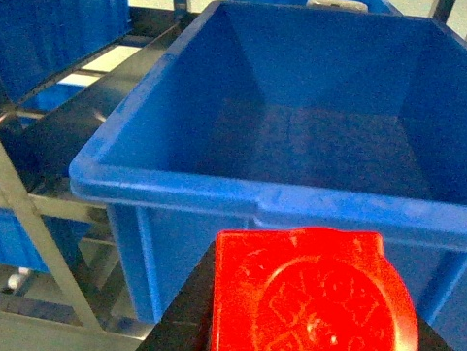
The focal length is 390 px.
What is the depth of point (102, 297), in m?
0.756
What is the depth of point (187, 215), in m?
0.240
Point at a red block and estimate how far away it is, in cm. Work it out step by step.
Position in the image: (312, 313)
Opposite edges: (214, 309), (414, 309)
Size in pixels = 414 − 214 = 200 px
Actual size ≈ 3.3 cm
Depth = focal length × actual size / size in pixels = 390 × 3.3 / 200 = 6.4 cm
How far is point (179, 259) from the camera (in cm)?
26.8
